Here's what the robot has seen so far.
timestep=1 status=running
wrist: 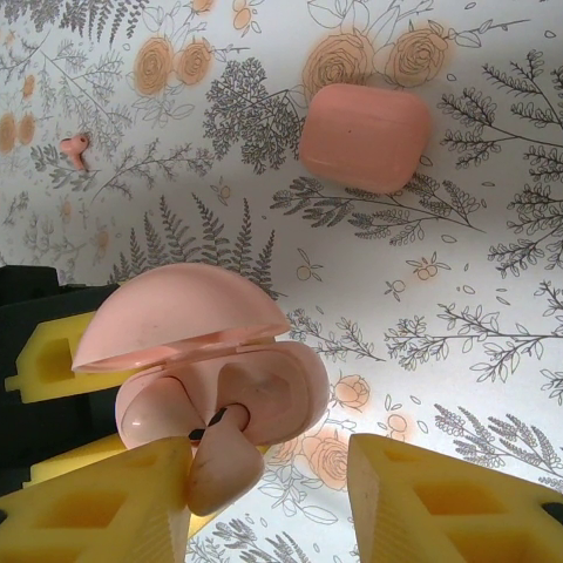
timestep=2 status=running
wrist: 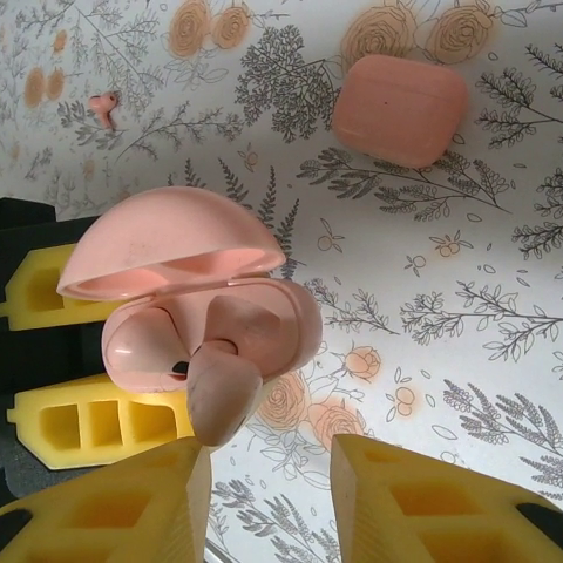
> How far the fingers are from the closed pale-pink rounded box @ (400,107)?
Roughly 16.7 cm.
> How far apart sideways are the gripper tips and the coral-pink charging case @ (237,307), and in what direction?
Left by 0.7 cm.
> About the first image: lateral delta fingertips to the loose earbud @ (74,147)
Left by 14.8 cm.
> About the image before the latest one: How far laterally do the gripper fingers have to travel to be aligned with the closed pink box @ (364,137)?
Right by 4.4 cm.
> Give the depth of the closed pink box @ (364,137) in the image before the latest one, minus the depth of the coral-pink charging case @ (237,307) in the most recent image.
10.5 cm.
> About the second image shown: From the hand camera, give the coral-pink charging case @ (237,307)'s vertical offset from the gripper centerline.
Up by 2.6 cm.
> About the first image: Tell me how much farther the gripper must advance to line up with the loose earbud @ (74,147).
Roughly 30.0 cm.
